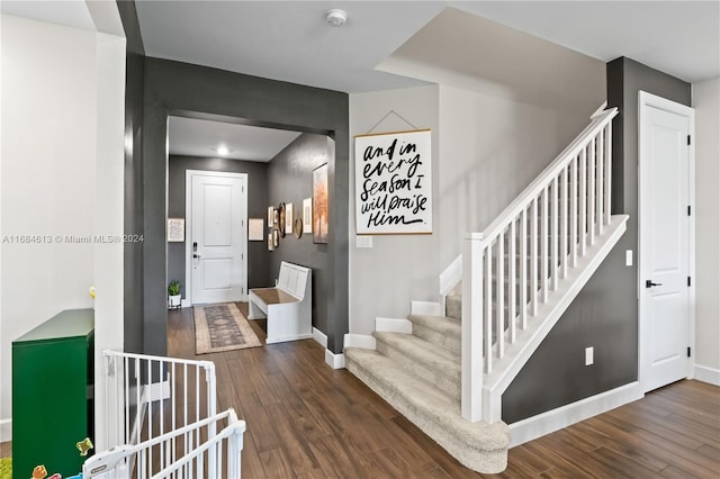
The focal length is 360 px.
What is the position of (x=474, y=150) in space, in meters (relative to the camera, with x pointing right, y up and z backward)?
(1.12, 0.88, -3.50)

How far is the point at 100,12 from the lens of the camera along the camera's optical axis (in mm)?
1602

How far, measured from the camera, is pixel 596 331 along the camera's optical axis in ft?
8.45

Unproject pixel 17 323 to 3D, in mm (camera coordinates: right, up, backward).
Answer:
(-2288, -560, -2377)

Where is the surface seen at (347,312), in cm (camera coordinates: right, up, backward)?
(-13, -72, -353)

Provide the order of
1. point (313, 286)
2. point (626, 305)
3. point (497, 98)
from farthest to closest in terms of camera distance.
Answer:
point (313, 286) → point (497, 98) → point (626, 305)

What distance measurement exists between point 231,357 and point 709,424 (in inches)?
155

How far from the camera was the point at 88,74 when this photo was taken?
2498 millimetres

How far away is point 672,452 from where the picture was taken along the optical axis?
211 centimetres

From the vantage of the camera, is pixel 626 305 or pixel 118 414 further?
pixel 626 305

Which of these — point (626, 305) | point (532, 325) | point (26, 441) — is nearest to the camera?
point (26, 441)

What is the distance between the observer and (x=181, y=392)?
2932 mm

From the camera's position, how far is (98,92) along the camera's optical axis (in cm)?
175

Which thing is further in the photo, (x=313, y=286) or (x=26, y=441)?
(x=313, y=286)

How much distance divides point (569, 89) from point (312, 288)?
378 cm

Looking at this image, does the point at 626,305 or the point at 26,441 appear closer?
the point at 26,441

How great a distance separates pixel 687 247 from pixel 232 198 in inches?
252

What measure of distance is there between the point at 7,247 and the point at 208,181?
14.0ft

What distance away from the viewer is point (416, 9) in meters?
2.16

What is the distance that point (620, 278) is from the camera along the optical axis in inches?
107

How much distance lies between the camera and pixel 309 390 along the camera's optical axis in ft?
9.68

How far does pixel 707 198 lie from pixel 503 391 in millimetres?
2717

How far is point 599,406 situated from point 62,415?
3313 mm
